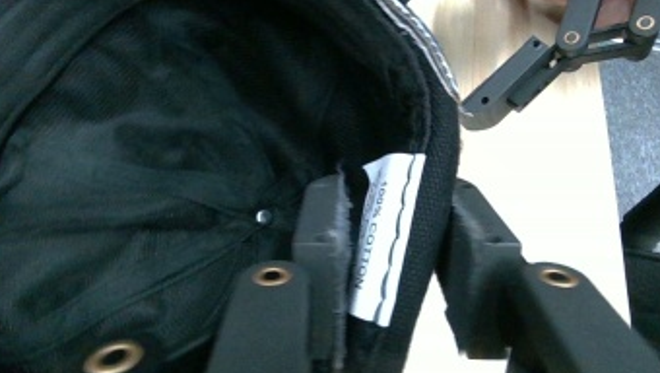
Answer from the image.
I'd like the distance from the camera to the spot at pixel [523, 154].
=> approximately 22.0 centimeters
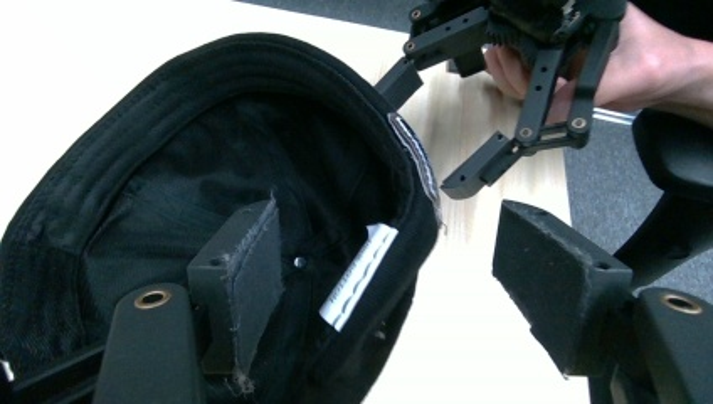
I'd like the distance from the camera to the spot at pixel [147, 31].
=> approximately 30.9 centimeters
